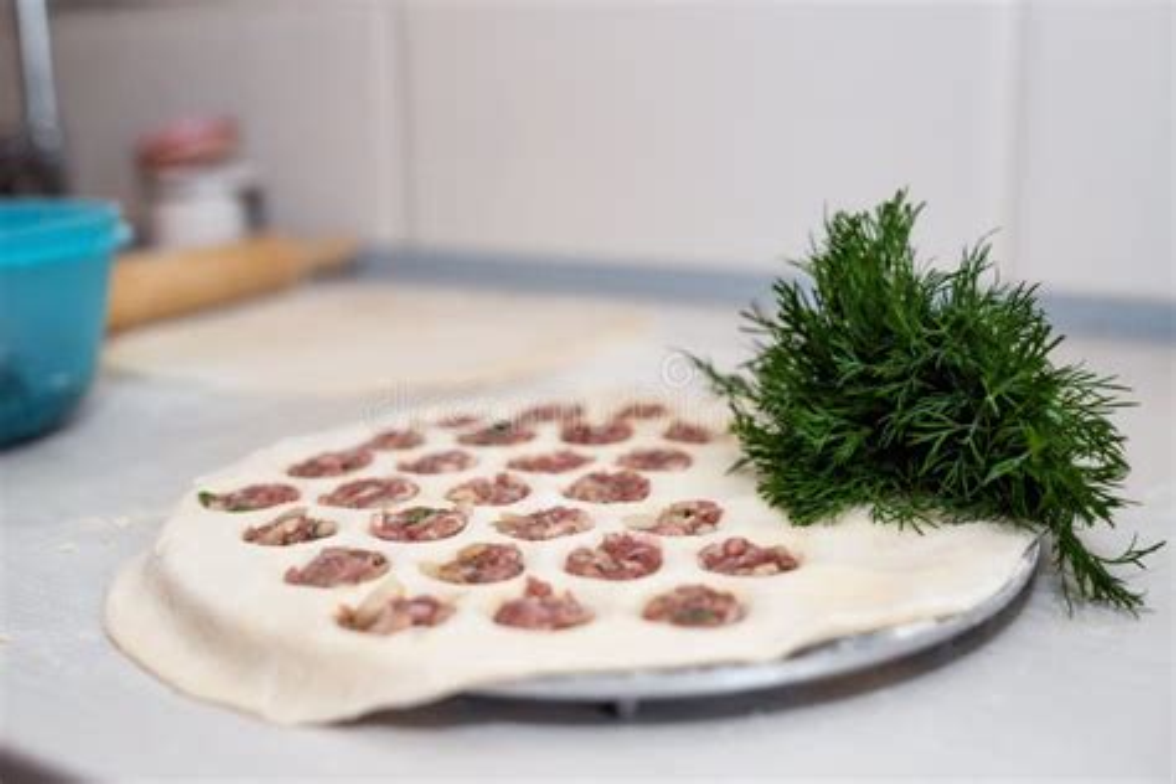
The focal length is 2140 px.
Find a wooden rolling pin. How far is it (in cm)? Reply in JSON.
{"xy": [214, 276], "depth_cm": 116.8}
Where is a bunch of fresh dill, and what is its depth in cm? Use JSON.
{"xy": [929, 400], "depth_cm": 67.7}
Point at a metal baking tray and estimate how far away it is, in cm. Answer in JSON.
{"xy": [770, 671], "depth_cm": 58.1}
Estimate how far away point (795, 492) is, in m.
0.69
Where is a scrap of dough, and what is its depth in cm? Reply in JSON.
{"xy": [353, 673], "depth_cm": 59.1}
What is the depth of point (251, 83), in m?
1.33
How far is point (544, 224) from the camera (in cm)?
120.3
